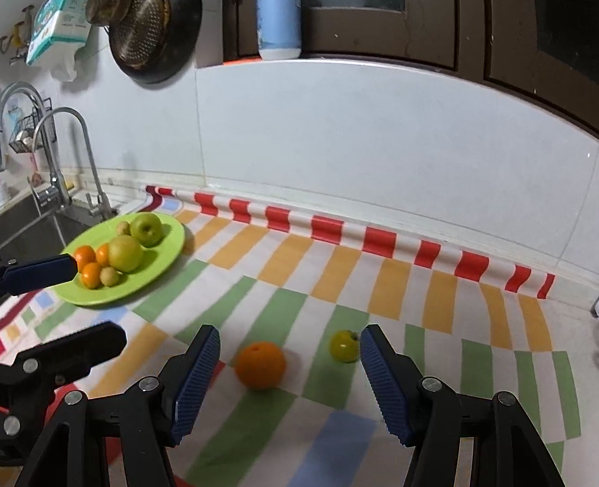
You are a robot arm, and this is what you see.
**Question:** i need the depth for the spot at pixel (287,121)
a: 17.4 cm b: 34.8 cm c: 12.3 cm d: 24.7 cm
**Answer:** b

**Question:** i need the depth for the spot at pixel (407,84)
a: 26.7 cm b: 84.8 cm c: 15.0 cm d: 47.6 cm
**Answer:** a

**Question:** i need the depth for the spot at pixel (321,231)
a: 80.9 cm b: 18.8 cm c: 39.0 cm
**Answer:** c

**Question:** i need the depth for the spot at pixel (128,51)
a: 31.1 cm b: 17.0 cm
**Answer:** a

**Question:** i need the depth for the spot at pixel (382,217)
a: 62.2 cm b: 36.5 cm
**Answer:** b

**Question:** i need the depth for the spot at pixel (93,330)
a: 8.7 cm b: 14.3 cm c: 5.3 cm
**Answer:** a

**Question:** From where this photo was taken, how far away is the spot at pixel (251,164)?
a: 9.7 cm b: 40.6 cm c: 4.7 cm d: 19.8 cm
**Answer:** b

